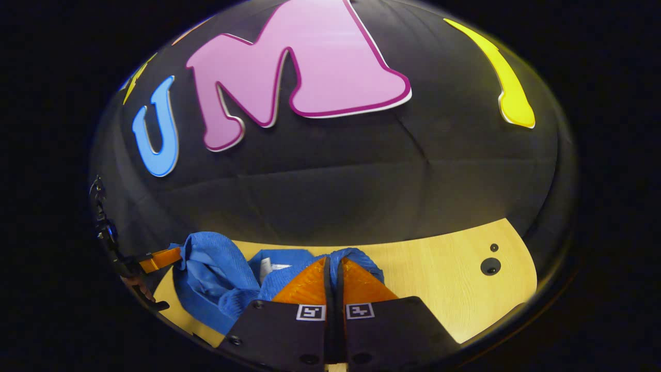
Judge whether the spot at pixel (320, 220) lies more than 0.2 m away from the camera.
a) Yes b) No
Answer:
a)
